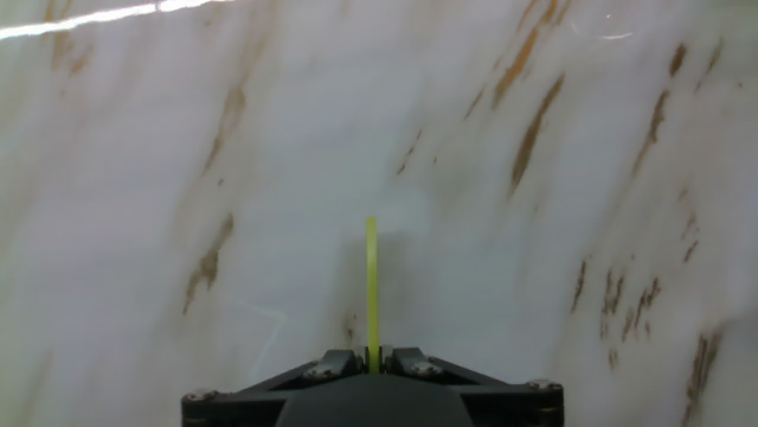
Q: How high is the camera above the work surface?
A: about 28.5 centimetres
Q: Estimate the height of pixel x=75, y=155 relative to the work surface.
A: about 0.0 centimetres
